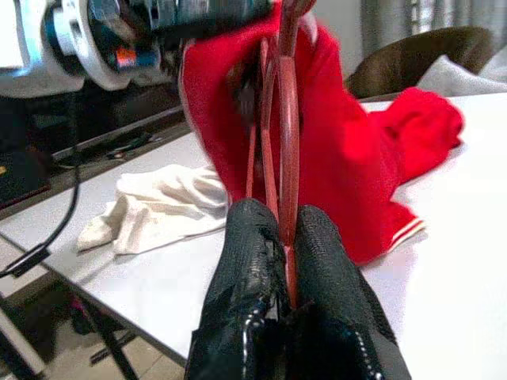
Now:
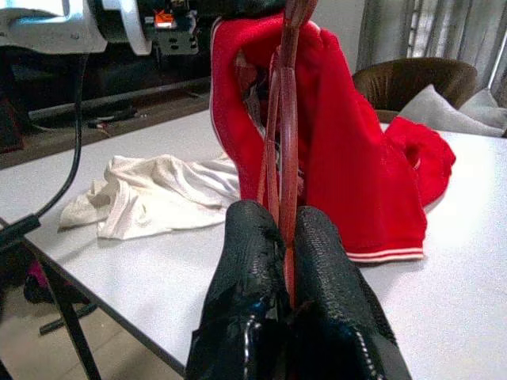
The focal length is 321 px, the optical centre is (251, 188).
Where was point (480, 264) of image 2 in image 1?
out of view
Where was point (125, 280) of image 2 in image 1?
[140, 291]
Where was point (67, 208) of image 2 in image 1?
[84, 231]
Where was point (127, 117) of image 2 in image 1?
[142, 143]
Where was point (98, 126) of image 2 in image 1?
[117, 156]
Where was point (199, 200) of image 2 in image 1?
[208, 204]
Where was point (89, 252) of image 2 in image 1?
[107, 270]
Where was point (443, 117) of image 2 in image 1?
[461, 86]
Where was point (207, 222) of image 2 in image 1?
[218, 224]
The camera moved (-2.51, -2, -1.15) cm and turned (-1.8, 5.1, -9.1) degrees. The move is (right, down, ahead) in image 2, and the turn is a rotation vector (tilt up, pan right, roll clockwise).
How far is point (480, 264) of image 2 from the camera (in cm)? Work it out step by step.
Match in image 1: out of view, so can't triangulate
Depth by eye ~ 30.5 cm
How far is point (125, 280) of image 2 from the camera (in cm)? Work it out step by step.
Match in image 1: (140, 291)
Lens distortion: small
Corrected for the turn = (140, 291) rotated by (1.8, -5.1, 9.1) degrees = (93, 262)
Parallax in x = 93 - 125 = -32 px
Pixels from centre = 93 - 251 = -158 px
Depth = (focal length * move right - pixels from centre * move ahead) / parallax = (321 * (-2.51) - (-158) * (-1.15)) / (-32) = (-805.71 - 181.7) / (-32) = -987.41 / (-32) = 30.9 cm
